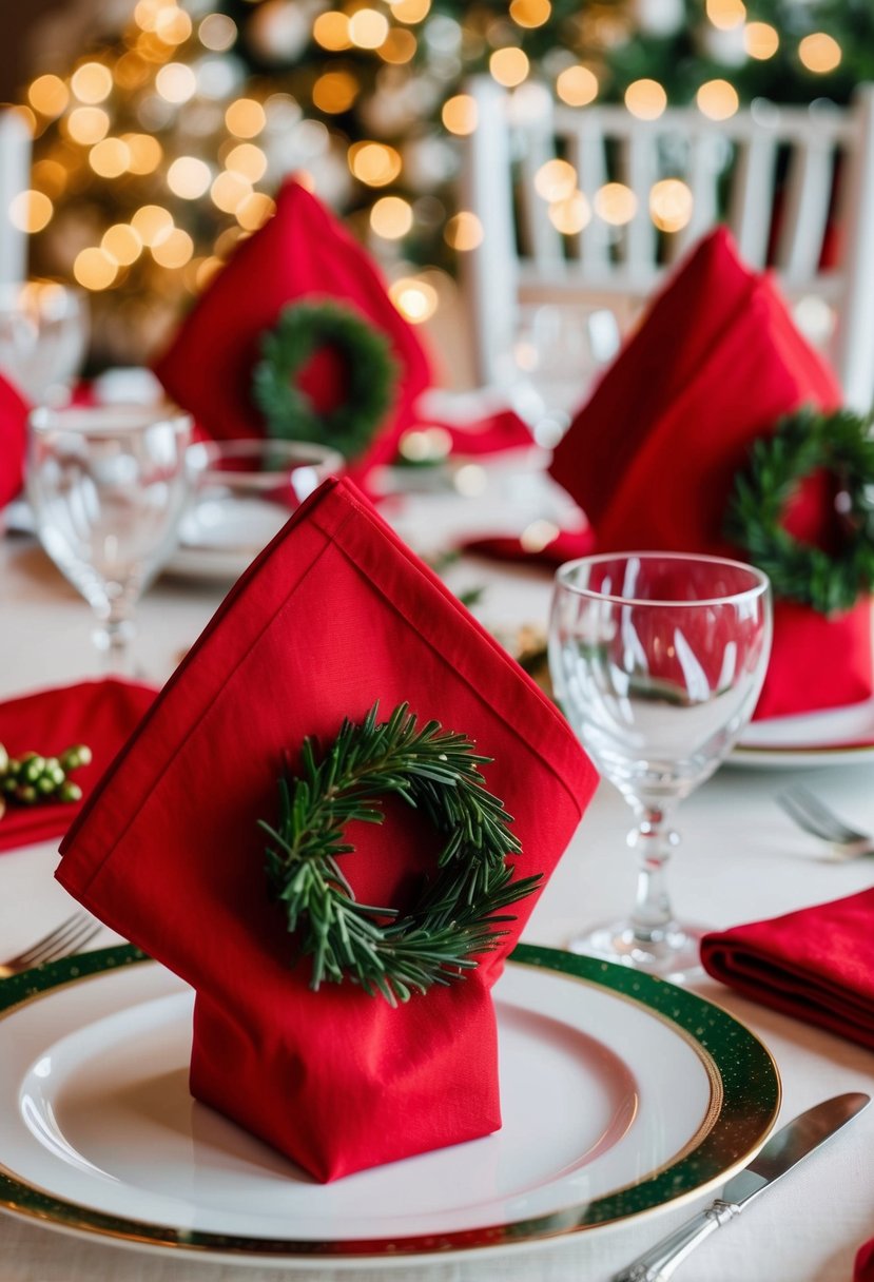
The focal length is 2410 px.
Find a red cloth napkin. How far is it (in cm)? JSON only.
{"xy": [212, 840], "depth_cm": 76.6}
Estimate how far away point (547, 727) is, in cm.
80.8
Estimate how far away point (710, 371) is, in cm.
119.9
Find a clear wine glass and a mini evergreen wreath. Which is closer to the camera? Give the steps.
Clear wine glass: at (658, 706), depth ≈ 95.2 cm
Mini evergreen wreath: at (447, 891), depth ≈ 78.4 cm
Comparison: 78.4 < 95.2
Closer: mini evergreen wreath
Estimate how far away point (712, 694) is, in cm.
95.0
